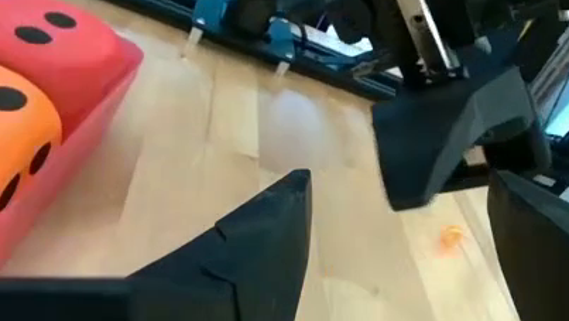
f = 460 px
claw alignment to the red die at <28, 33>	19.3 cm to the left, 1.0 cm up
